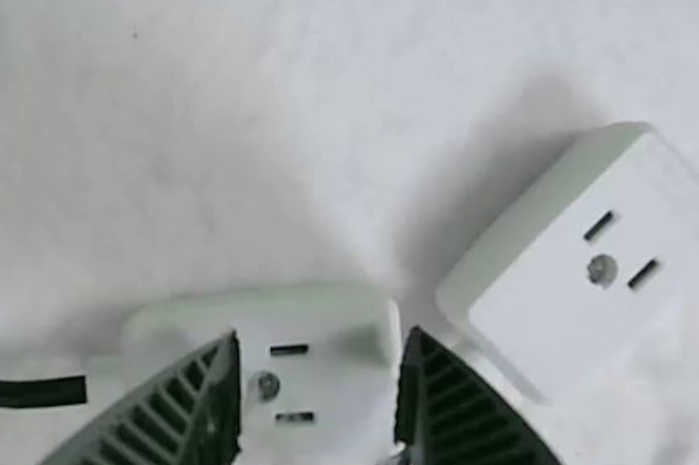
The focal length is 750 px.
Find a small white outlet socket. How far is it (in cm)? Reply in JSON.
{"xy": [319, 344], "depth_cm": 12.6}
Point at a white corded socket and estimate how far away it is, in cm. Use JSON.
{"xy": [621, 225], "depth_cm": 12.7}
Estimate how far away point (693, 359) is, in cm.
15.0
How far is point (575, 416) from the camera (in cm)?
15.0
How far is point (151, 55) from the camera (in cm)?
13.7
